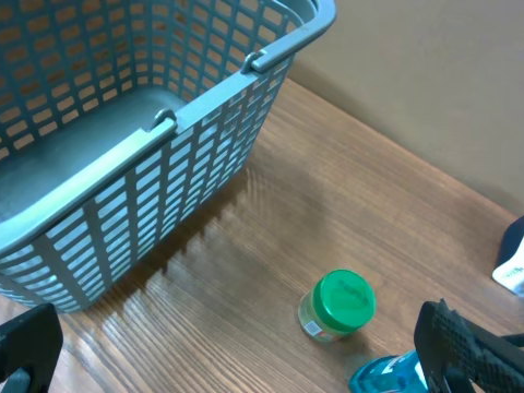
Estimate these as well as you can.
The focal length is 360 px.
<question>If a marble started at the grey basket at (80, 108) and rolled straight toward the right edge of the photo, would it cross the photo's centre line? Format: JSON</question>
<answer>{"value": "yes"}</answer>
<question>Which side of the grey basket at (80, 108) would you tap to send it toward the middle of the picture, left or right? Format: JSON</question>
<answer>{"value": "left"}</answer>
